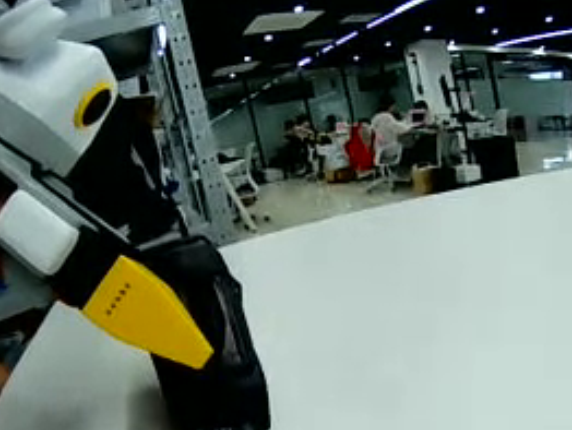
Report the depth value at the point at (544,53). No need to be exact.
Answer: In this image, the depth of the point at (544,53) is roughly 5.74 m.
Now determine: the point at (138,18) or the point at (437,422), which is farther from the camera?
Answer: Of the point at (138,18) and the point at (437,422), the more distant from the viewpoint is the point at (138,18).
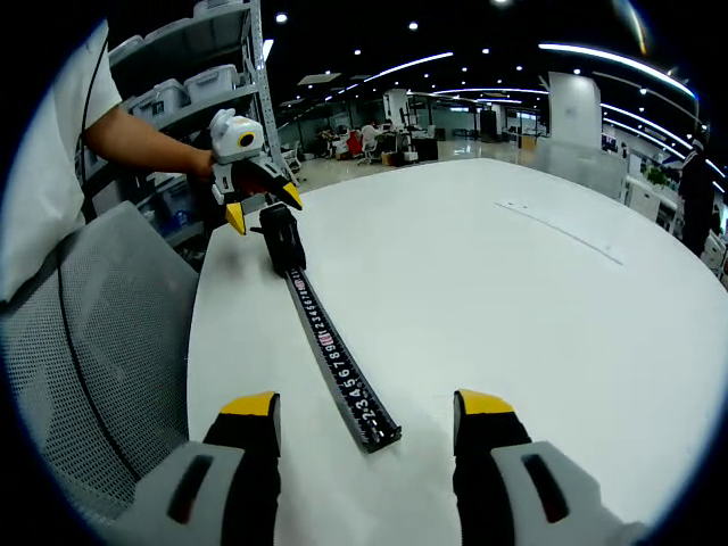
Report the depth value at the point at (447,184). No need to be exact.
Answer: In this image, the depth of the point at (447,184) is roughly 0.57 m.
Now determine: the point at (515,193) or the point at (512,346), which is farther from the camera?
Answer: Of the point at (515,193) and the point at (512,346), the more distant from the viewpoint is the point at (515,193).
